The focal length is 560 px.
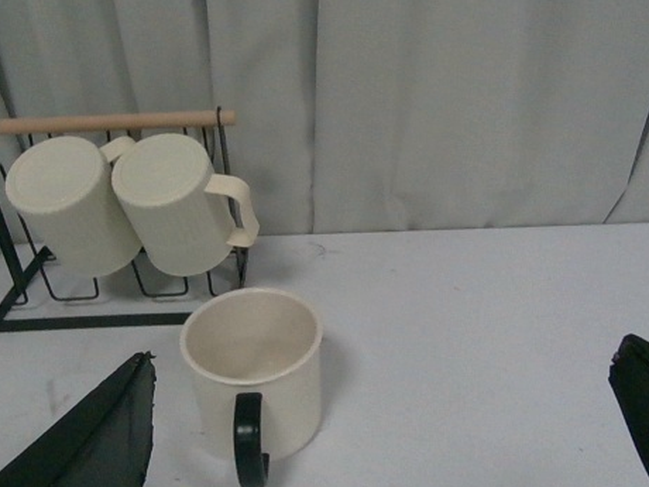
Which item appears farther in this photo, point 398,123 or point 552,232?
point 552,232

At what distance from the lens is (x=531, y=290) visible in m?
0.545

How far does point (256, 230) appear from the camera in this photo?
1.527ft

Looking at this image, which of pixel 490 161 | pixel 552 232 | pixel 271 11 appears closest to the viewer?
pixel 271 11

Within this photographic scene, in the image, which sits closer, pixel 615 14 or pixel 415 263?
pixel 615 14

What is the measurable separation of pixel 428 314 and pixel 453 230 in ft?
0.507

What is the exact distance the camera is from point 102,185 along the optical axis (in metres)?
0.412

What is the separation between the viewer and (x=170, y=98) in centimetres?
51.6

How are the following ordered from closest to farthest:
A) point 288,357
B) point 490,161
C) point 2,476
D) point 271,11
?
point 2,476 → point 288,357 → point 271,11 → point 490,161

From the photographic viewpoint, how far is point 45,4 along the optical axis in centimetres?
45.3

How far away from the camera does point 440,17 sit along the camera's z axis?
1.595 ft

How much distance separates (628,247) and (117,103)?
547mm

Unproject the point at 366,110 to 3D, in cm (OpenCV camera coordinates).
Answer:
(3.9, -12.6, 53.1)

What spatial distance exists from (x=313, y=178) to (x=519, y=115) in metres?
0.213

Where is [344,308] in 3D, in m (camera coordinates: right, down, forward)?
(0.019, 0.060, 0.525)

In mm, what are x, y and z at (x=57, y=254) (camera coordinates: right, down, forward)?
(-218, 9, 454)

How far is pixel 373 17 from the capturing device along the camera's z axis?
478 mm

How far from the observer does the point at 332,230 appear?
63.5cm

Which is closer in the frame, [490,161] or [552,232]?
[490,161]

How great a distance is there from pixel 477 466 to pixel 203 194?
271mm

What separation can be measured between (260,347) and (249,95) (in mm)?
236

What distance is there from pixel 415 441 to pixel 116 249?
0.903 ft

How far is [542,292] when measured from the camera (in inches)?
21.36
